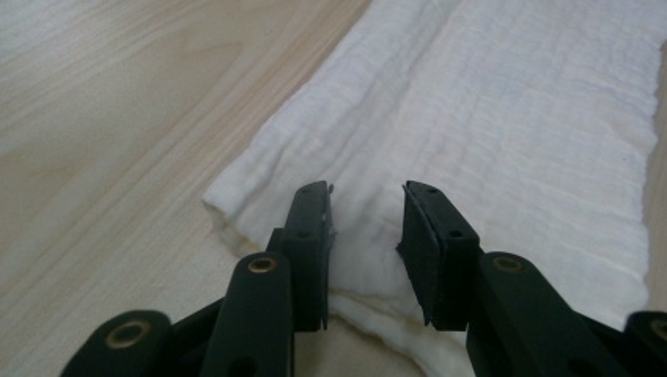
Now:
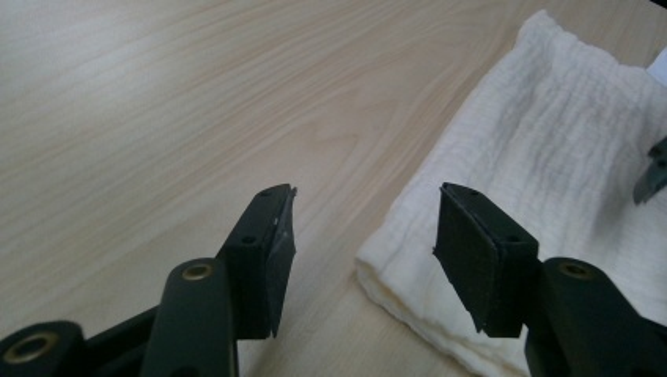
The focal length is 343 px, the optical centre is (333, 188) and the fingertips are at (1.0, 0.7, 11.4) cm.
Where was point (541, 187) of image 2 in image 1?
[472, 91]
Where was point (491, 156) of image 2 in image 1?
[405, 57]
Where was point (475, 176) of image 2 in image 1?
[381, 83]
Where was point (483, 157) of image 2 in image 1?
[394, 58]
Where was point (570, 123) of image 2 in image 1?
[513, 12]
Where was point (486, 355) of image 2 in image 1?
[382, 309]
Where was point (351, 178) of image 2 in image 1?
[230, 93]
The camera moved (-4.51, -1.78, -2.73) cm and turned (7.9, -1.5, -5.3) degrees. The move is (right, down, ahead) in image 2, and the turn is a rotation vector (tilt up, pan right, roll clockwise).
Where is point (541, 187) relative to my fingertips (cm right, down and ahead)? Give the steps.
In image 1: (472, 91)
Lens distortion: small
With the camera's turn undone = (472, 91) rotated by (-7.9, 1.5, 5.3) degrees = (485, 153)
Parallax in x = 485 - 541 = -56 px
Pixels from centre = 485 - 333 = 152 px
Depth = (focal length * move right - pixels from centre * move ahead) / parallax = (343 * (-4.51) - 152 * (-2.73)) / (-56) = (-1546.93 - (-414.96)) / (-56) = -1131.97 / (-56) = 20.2 cm
Right of the camera = (x - centre x) * depth / focal length = (541 - 333) * 20.2 / 343 = 12.2 cm
Down from the camera = (y - centre y) * depth / focal length = (187 - 188) * 20.2 / 343 = -0.1 cm
Offset = (right, down, depth) - fingertips = (12.2, -0.1, 20.2) - (1.0, 0.7, 11.4) = (11.2, -0.8, 8.8) cm
If I closed now, would that point be between the fingertips? no
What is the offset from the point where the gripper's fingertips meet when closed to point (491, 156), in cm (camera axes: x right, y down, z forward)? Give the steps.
In image 1: (405, 57)
Lens distortion: small
With the camera's turn undone = (405, 57) rotated by (-7.9, 1.5, 5.3) degrees = (421, 115)
Parallax in x = 421 - 491 = -70 px
Pixels from centre = 421 - 333 = 88 px
Depth = (focal length * move right - pixels from centre * move ahead) / parallax = (343 * (-4.51) - 88 * (-2.73)) / (-70) = (-1546.93 - (-240.24)) / (-70) = -1306.69 / (-70) = 18.7 cm
Right of the camera = (x - centre x) * depth / focal length = (491 - 333) * 18.7 / 343 = 8.6 cm
Down from the camera = (y - centre y) * depth / focal length = (156 - 188) * 18.7 / 343 = -1.7 cm
Offset = (right, down, depth) - fingertips = (8.6, -1.7, 18.7) - (1.0, 0.7, 11.4) = (7.6, -2.4, 7.3) cm
If I closed now, would that point be between the fingertips? no
